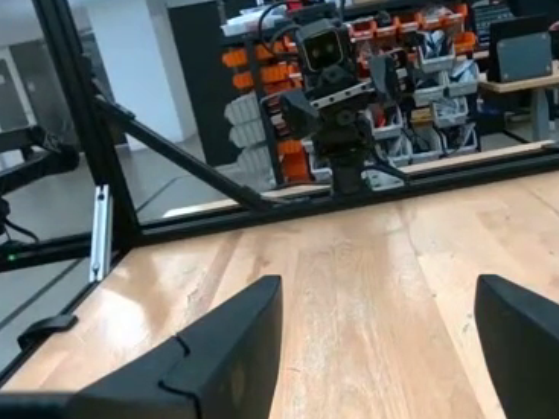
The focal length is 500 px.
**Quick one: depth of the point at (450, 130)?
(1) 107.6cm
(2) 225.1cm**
2

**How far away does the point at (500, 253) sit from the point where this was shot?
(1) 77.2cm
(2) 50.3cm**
2

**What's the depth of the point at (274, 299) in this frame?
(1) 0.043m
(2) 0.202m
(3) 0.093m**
3

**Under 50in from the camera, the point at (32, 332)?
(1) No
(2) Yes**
2

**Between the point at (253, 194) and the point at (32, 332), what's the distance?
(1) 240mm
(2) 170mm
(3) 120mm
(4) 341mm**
4

